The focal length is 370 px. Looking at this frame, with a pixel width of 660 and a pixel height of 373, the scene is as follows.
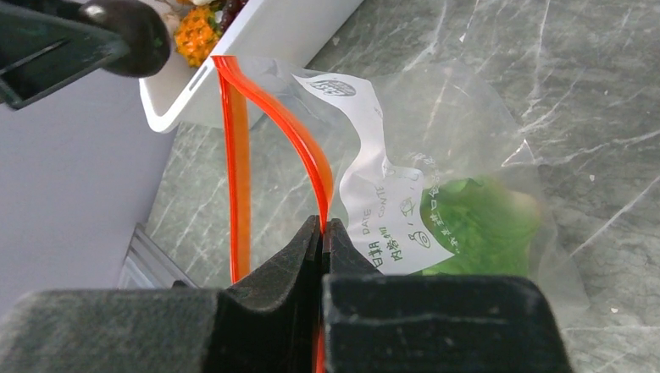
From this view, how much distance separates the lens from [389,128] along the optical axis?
43.3 centimetres

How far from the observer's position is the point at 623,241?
287mm

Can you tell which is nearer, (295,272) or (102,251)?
(295,272)

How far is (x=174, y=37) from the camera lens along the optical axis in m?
0.57

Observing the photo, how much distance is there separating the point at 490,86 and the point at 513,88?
0.02 meters

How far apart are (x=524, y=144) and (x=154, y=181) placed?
0.68m

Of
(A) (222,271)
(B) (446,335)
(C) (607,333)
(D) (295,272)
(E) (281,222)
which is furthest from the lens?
(A) (222,271)

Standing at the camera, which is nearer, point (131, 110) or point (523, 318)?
point (523, 318)

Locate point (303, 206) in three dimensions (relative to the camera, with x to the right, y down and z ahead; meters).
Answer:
(-0.035, 0.027, 0.497)

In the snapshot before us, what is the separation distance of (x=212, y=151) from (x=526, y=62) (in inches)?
19.54

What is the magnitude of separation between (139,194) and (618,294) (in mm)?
762

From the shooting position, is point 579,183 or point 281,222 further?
point 281,222

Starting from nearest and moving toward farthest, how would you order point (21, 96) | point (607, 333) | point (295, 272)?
point (295, 272), point (21, 96), point (607, 333)

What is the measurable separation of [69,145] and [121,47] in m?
0.46

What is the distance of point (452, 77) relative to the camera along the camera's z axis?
39.4cm

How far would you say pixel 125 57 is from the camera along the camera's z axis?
0.27 m

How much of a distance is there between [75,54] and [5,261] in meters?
0.55

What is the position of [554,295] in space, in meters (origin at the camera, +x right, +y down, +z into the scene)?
(0.193, 0.094, 0.310)

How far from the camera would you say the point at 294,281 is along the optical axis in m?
0.08

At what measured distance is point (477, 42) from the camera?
1.256ft

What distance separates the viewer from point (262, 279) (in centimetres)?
8.7

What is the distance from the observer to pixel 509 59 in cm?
36.0

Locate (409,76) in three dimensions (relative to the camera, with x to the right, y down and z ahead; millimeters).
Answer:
(94, -129, 427)
